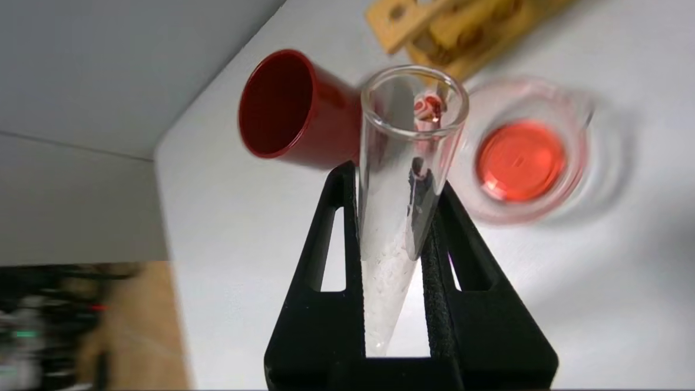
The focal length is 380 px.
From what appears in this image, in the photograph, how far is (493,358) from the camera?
66mm

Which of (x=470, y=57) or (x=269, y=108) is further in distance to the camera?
(x=269, y=108)

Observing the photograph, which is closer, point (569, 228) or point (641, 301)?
point (641, 301)

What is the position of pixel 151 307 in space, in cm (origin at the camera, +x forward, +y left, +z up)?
(171.9, 88.2, -50.4)

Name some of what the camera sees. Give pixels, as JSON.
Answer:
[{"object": "clear glass test tube", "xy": [400, 172]}]

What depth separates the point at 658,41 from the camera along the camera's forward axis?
21.6 centimetres

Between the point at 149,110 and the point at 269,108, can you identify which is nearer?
the point at 269,108

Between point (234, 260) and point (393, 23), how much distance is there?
1.004 ft

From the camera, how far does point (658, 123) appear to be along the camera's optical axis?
0.212 meters

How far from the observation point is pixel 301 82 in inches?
12.15

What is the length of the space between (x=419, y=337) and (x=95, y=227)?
26.61 inches

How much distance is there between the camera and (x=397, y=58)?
32.4 centimetres

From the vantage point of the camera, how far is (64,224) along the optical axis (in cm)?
67.0

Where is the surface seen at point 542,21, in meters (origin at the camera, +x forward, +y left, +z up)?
(0.254, -0.134, 0.119)

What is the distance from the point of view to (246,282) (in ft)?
1.333

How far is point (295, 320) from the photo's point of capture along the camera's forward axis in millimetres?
76

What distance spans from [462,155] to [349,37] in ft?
0.555

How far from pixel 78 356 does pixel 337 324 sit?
8.455 feet
